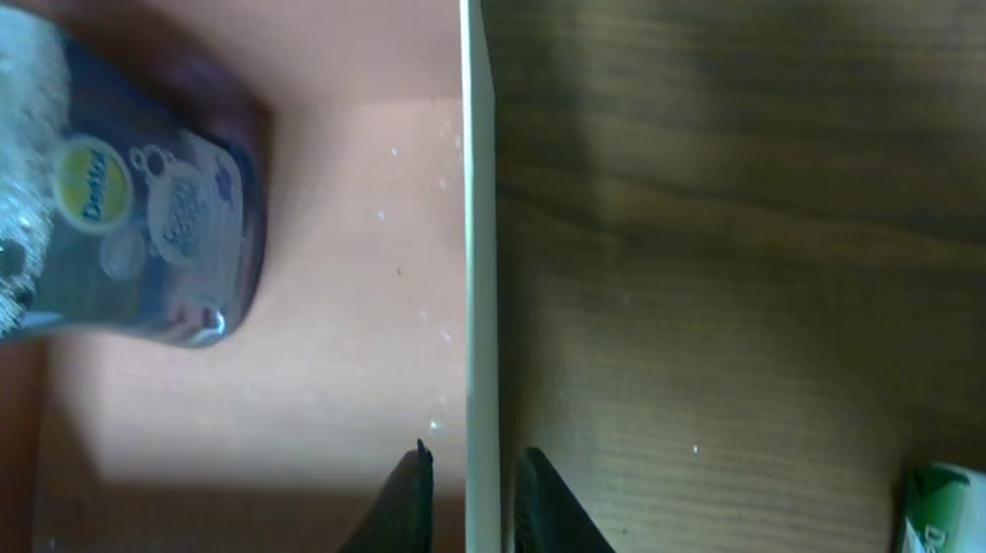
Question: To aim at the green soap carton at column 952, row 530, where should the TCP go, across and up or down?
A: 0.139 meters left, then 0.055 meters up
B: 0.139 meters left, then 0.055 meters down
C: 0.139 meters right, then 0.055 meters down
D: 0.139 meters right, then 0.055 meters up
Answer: C

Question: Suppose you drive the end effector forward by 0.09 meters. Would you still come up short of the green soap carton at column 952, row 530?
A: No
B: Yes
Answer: A

